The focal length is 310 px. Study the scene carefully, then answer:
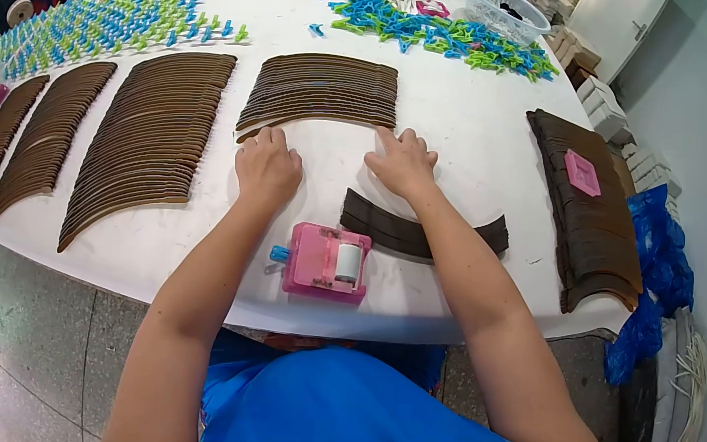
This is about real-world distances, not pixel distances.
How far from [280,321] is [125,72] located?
68.3cm

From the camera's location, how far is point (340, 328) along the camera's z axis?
0.464 m

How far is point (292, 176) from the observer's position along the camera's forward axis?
0.454m

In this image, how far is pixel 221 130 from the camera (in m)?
0.503

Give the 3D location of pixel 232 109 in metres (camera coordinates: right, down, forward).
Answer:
(-0.229, -0.214, 0.521)

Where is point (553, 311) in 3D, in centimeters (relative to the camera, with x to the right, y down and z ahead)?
(38.5, 17.3, 47.1)

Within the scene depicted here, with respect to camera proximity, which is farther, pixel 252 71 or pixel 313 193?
pixel 252 71

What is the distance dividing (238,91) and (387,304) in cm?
49.1

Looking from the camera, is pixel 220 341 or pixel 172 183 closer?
pixel 172 183

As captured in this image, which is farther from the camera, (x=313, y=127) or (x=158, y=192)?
(x=313, y=127)

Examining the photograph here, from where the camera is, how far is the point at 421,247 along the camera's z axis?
1.563 ft

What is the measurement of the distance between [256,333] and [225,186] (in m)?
0.720

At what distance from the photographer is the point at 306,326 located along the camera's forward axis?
463 mm

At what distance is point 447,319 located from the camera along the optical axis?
1.499ft

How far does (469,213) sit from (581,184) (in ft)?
1.024

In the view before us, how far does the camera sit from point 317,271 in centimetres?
39.8

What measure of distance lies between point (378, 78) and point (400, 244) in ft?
1.203

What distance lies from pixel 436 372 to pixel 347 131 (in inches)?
20.77

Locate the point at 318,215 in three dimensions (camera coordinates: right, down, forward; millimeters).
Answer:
(-55, -8, 475)

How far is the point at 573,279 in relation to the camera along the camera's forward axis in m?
0.459

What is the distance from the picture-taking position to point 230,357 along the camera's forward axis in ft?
1.815
